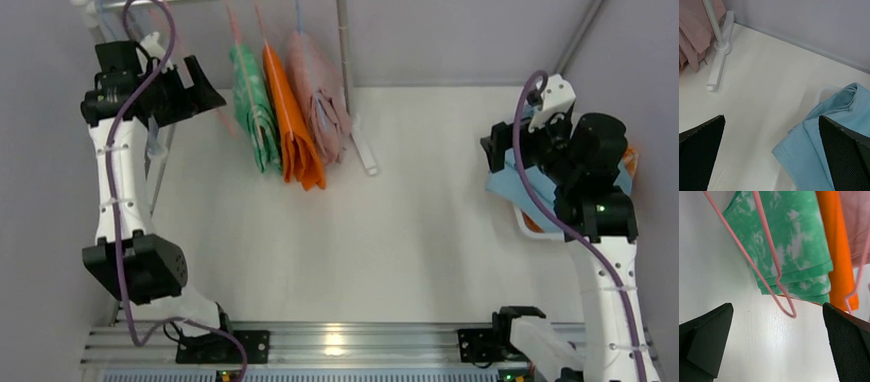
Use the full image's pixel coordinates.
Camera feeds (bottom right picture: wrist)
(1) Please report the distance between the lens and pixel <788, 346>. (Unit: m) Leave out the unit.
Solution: 0.493
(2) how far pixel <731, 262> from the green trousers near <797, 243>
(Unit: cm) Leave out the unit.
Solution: 26.2
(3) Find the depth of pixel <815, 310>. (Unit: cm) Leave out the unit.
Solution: 53.4
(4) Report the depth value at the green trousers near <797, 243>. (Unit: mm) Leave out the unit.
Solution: 210
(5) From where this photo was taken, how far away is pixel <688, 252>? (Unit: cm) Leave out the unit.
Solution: 38.5
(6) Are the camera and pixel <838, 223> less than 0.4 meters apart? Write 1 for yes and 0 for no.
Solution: 1
